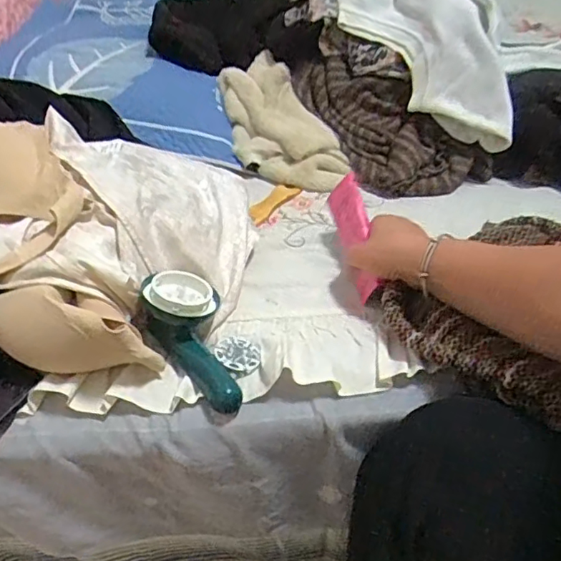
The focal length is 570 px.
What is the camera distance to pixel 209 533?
1.972 feet

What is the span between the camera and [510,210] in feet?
2.69

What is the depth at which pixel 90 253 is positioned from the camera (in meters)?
0.52

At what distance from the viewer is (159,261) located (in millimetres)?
581

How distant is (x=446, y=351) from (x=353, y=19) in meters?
0.67

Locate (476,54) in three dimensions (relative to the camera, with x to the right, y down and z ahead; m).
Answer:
(0.283, -0.324, 0.853)

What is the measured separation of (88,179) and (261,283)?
0.21m

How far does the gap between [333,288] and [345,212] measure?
0.302 ft

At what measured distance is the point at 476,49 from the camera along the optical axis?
2.815 feet

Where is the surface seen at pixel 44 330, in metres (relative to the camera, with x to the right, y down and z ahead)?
(-0.201, 0.044, 0.485)

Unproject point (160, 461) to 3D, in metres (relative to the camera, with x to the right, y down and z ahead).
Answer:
(-0.111, 0.168, 0.515)

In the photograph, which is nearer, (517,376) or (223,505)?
(517,376)

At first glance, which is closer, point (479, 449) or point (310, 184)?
point (479, 449)

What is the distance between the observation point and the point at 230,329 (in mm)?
583

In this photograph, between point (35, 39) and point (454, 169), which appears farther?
point (35, 39)

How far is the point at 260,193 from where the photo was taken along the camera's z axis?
0.83 metres

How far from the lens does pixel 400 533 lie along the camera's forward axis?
578 mm

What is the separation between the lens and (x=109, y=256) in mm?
542

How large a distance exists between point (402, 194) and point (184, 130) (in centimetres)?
32.4

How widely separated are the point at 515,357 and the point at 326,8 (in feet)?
2.27

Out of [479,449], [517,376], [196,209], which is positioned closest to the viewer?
[517,376]

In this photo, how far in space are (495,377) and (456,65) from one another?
1.794 ft

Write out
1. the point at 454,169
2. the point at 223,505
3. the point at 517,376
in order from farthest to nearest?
the point at 454,169 > the point at 223,505 > the point at 517,376
